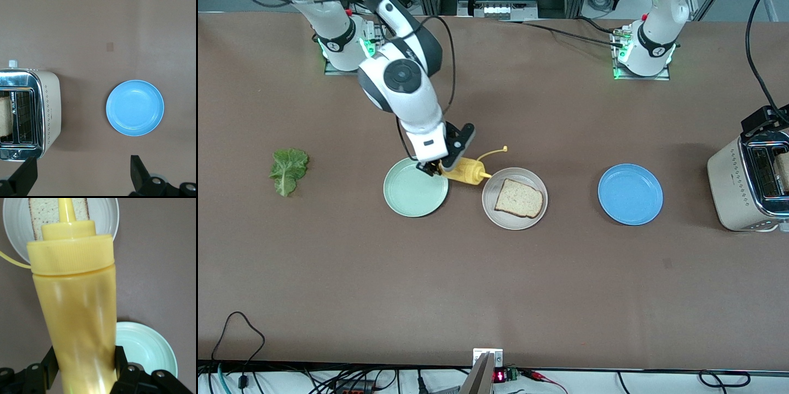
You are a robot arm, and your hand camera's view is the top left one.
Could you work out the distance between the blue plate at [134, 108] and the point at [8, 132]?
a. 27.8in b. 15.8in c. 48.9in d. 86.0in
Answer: b.
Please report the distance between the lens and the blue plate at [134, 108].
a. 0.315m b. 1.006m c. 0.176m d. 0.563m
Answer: d.
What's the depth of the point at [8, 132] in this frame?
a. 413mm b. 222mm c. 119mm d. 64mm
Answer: a.
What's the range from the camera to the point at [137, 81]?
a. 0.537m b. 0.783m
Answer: a.
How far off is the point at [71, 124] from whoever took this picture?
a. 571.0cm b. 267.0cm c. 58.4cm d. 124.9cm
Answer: c.
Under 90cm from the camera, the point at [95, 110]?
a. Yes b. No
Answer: a.
